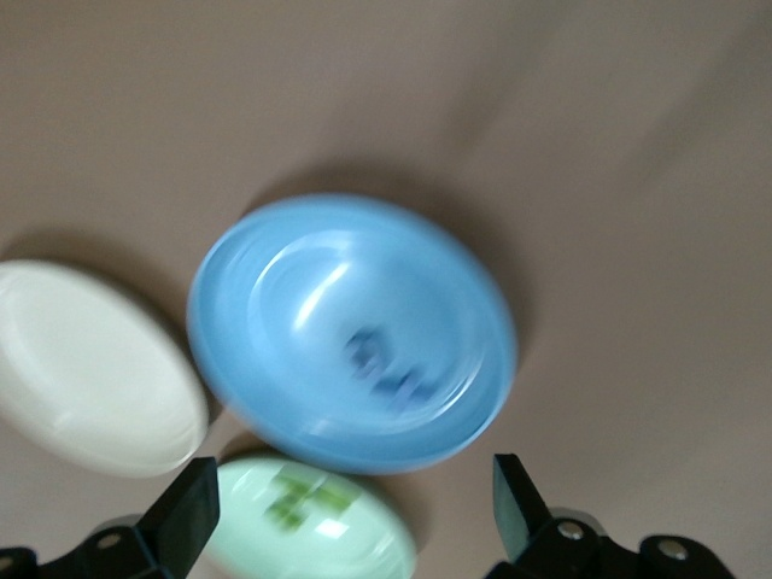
In gripper coordinates, how is the green plate at <296, 521> offset from the fingertips in mm? A rough figure will do. Leave out the unit. Use signs: + is right and up and forward.
-71, -177, 238

